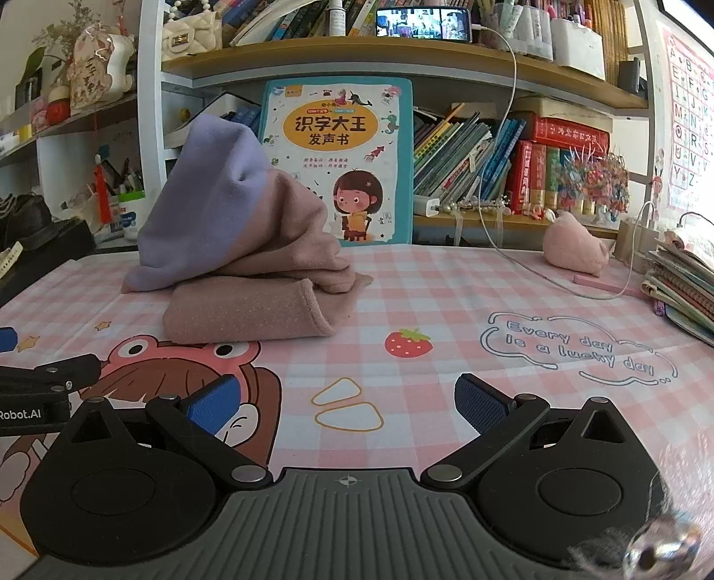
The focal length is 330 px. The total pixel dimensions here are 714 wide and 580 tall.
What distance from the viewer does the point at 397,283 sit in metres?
0.367

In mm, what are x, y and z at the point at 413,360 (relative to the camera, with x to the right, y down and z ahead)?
(49, 46, 243)

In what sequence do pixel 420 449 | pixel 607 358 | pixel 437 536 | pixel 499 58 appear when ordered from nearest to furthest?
1. pixel 437 536
2. pixel 420 449
3. pixel 607 358
4. pixel 499 58

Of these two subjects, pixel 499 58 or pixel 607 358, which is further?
pixel 499 58

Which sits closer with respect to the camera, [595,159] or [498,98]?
[595,159]

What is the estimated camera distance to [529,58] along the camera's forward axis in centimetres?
36.9

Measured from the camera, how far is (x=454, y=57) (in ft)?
1.366

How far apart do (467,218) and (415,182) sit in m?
0.112

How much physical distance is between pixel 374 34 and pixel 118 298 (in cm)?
55.8

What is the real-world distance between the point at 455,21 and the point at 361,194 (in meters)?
0.334

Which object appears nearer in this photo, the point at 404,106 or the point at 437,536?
the point at 437,536

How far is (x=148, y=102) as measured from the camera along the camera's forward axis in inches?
15.95

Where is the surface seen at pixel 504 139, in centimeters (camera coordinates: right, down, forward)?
(28.8, -29.0, 51.2)

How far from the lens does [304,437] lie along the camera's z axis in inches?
6.95

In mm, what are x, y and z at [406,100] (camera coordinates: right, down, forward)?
(92, -308, 448)

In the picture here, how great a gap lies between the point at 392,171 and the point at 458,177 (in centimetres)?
15.4

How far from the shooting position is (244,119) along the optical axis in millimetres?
512

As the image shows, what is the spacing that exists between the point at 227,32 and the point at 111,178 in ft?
1.487

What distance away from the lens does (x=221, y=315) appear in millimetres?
252

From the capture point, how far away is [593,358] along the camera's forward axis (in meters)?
0.227

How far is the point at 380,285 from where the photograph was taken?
364mm

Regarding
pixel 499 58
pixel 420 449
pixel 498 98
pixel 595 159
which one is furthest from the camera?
pixel 498 98

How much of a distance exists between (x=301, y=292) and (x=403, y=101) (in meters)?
0.385
